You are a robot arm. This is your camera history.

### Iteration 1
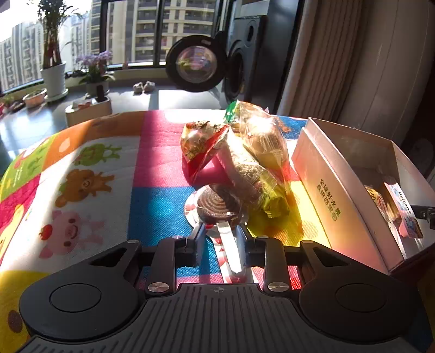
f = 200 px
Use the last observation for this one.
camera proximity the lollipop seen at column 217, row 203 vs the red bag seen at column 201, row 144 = lollipop
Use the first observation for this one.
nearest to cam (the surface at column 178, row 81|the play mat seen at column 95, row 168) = play mat seen at column 95, row 168

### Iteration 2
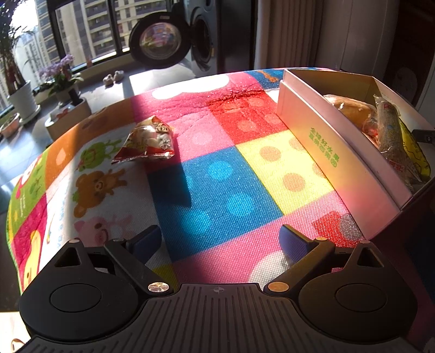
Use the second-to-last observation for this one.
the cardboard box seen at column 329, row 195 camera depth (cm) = 18.5
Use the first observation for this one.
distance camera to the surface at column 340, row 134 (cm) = 24.1
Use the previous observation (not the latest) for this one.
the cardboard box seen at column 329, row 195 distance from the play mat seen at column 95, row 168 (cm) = 26.3
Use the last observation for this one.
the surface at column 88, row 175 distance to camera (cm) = 20.4
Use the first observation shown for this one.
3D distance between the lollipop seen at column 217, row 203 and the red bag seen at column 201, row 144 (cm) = 7.3
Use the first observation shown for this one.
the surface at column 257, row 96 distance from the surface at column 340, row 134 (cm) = 92.2
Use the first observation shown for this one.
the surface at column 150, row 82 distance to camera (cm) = 193.8
